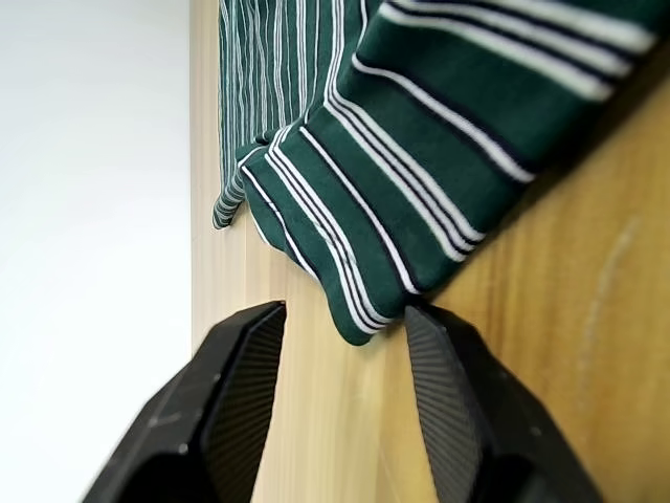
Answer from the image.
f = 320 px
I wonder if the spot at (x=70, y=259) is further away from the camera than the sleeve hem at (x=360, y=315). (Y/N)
Y.
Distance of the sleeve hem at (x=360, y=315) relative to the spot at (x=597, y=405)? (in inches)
Approximately 2.7 in.
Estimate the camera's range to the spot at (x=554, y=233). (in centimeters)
Close to 7.0 cm.
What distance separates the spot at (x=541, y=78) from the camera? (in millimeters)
I'd estimate 64 mm.
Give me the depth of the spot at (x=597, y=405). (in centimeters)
6.5 cm or so.
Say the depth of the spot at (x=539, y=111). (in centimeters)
That's 6.5 cm.
